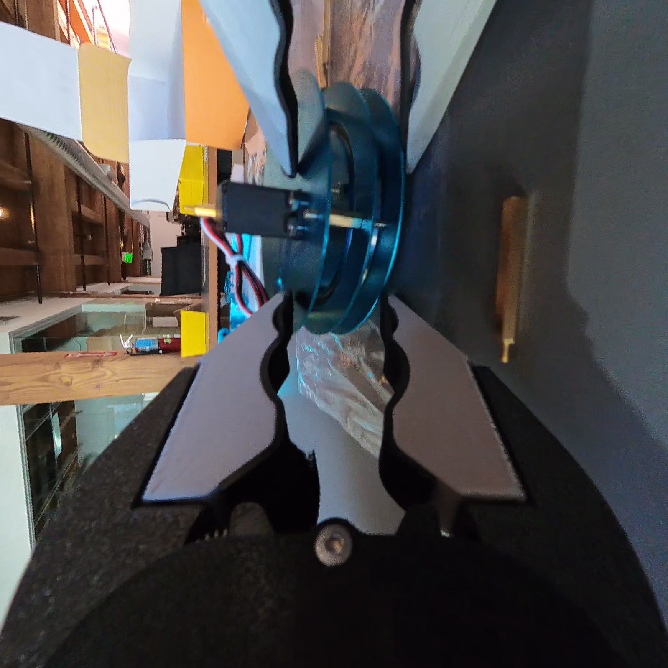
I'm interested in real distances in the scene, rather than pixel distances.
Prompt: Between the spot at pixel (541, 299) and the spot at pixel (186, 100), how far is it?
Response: Roughly 53.9 centimetres

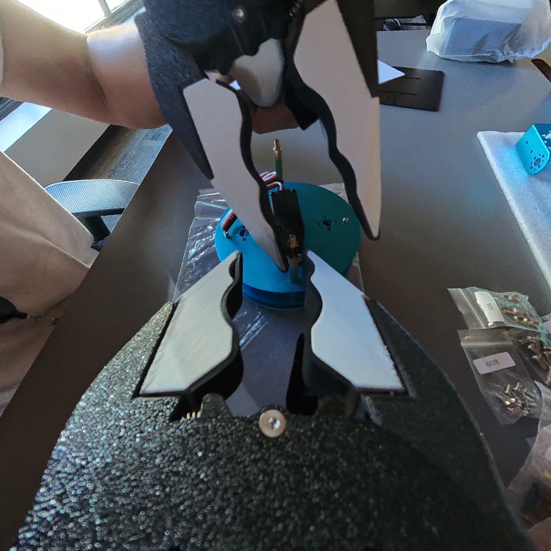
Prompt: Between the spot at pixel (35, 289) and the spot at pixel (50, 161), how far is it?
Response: Roughly 165.4 centimetres

